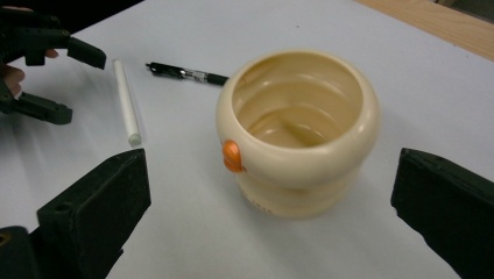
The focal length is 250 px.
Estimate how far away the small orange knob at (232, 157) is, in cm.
14.7
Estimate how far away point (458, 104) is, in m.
0.25
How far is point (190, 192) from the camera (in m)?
0.23
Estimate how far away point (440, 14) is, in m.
0.35
